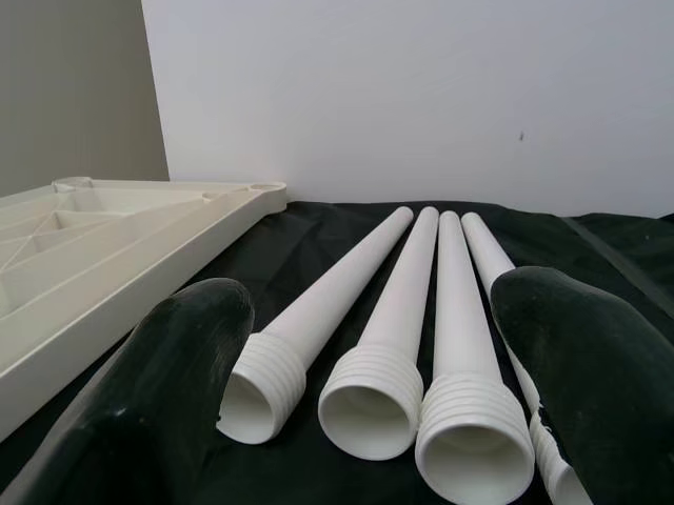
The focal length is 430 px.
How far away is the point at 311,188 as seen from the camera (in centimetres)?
62.7

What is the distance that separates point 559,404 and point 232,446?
0.515 ft

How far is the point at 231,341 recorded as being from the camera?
0.279 ft

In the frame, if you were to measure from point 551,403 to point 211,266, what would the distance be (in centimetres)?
37.4

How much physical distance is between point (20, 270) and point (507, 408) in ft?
1.213

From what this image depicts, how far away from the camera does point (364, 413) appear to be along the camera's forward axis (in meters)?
0.190

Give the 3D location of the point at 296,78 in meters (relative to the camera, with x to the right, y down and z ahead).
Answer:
(-0.059, -0.233, 0.586)

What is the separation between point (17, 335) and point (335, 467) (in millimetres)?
187

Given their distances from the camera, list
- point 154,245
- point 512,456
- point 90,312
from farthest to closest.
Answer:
point 154,245 > point 90,312 > point 512,456

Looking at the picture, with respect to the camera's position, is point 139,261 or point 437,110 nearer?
point 139,261

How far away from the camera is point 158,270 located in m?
0.342

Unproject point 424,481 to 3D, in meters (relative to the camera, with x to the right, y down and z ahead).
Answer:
(0.035, 0.096, 0.172)

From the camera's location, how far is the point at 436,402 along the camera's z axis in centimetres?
17.2

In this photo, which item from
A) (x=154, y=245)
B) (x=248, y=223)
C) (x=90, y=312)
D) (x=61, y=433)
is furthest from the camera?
(x=248, y=223)

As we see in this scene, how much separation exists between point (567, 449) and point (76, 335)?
0.898 feet

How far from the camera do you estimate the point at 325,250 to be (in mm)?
449

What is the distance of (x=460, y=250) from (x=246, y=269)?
0.197 meters

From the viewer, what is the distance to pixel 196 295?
0.080m

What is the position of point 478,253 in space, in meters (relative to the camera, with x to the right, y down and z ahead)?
(0.121, 0.006, 0.367)

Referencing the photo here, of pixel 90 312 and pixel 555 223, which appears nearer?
pixel 90 312

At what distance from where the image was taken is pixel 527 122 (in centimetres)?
54.9

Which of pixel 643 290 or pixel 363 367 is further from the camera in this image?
pixel 643 290

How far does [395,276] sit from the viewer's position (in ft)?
1.066
